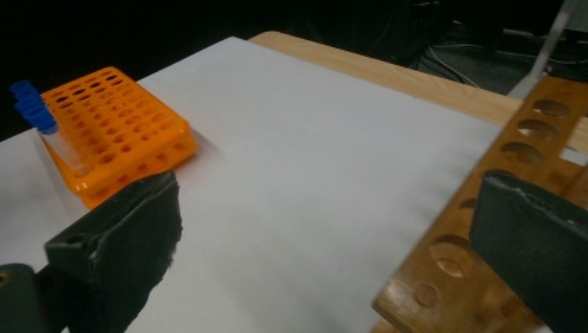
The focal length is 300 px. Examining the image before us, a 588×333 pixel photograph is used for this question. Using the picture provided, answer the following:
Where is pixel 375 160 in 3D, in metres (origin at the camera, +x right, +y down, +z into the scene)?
(0.085, -0.006, 0.316)

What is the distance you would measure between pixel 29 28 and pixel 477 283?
3.482 feet

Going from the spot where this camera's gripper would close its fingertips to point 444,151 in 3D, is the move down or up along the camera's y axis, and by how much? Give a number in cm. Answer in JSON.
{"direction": "up", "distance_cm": 2.1}

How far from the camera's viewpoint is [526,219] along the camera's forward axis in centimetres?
6.8

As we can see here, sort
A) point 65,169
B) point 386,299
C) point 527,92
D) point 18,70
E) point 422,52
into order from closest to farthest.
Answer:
1. point 386,299
2. point 65,169
3. point 18,70
4. point 527,92
5. point 422,52

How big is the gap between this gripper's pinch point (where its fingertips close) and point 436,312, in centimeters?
7.8

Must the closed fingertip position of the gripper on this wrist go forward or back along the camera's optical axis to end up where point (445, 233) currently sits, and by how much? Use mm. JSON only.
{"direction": "forward", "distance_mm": 41}

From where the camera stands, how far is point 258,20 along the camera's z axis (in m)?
1.430

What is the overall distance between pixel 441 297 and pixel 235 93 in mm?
387

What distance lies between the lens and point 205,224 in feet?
0.931

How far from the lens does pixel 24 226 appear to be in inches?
12.10

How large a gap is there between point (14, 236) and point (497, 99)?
57.9 centimetres

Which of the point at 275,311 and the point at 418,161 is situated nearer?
the point at 275,311

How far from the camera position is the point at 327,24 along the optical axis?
60.62 inches

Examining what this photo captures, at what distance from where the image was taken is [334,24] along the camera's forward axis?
1525 millimetres

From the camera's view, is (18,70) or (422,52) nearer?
(18,70)

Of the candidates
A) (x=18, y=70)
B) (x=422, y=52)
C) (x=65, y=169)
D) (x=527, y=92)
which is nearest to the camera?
(x=65, y=169)

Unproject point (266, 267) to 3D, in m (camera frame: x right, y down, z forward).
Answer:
(-0.021, 0.082, 0.245)

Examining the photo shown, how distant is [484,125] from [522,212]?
313 mm

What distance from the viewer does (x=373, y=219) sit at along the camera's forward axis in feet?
0.866

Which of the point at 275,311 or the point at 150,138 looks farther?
the point at 150,138

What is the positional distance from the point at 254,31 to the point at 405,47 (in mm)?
783

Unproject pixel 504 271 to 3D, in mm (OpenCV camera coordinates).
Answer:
(53, 27, 76)

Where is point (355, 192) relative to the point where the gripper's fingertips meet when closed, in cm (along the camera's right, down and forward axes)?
(5.1, 1.8, 17.7)

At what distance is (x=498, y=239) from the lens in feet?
0.252

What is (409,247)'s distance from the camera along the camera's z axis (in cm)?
24.2

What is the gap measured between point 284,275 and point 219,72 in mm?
375
